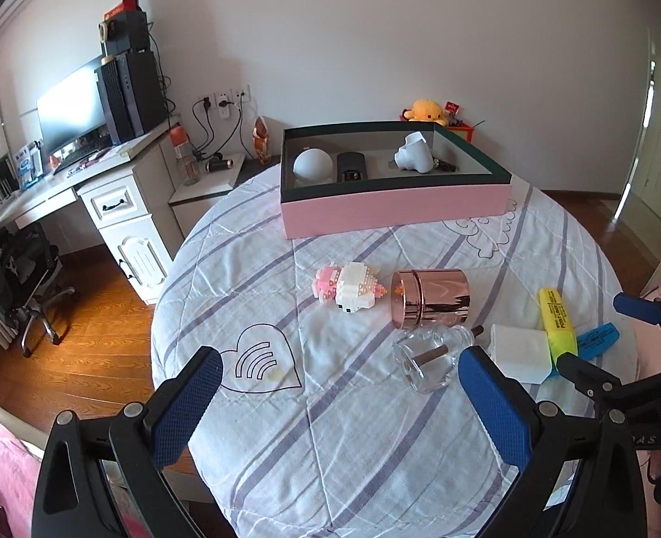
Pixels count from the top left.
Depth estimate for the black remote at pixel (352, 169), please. 39.2 centimetres
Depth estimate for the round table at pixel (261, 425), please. 16.3 centimetres
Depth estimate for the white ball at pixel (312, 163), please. 31.1 centimetres
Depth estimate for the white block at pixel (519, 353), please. 16.5 centimetres
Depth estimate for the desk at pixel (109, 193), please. 78.2 centimetres
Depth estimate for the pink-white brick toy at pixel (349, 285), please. 21.9 centimetres
